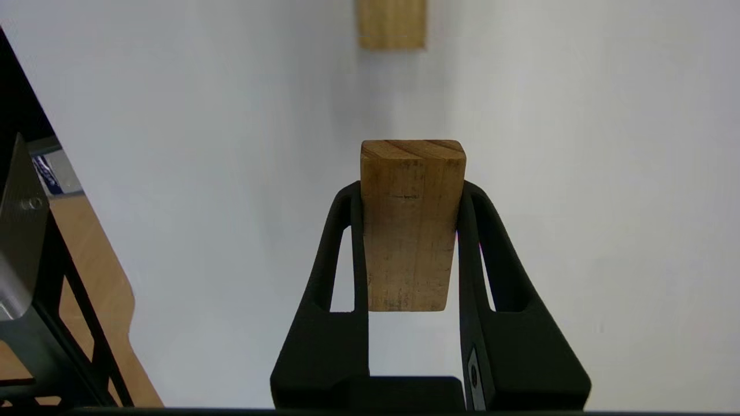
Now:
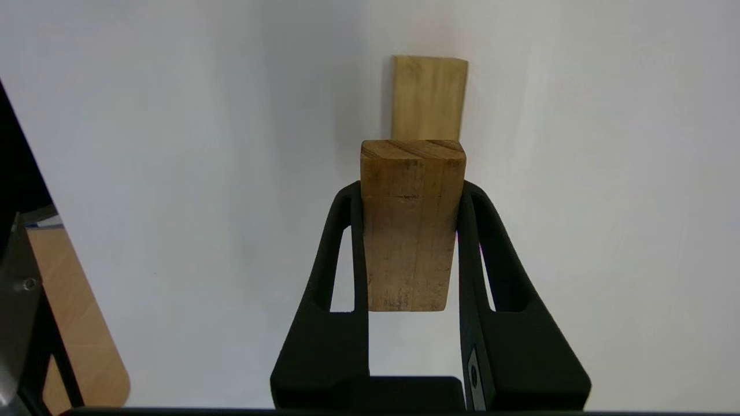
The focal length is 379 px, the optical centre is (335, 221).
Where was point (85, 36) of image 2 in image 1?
out of view
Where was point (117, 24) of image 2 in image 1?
out of view
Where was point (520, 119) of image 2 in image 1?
out of view
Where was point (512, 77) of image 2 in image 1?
out of view
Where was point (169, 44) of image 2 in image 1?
out of view
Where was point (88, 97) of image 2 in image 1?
out of view
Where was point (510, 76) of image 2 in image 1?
out of view
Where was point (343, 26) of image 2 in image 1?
out of view
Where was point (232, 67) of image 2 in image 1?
out of view
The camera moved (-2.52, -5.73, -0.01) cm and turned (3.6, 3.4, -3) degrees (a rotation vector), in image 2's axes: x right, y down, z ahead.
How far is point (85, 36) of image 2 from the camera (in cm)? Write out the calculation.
Match in image 1: out of view, so can't triangulate
Depth by eye ≈ 18.3 cm
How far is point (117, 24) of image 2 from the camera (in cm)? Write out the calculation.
Match in image 1: out of view, so can't triangulate
Depth by eye ≈ 18.2 cm
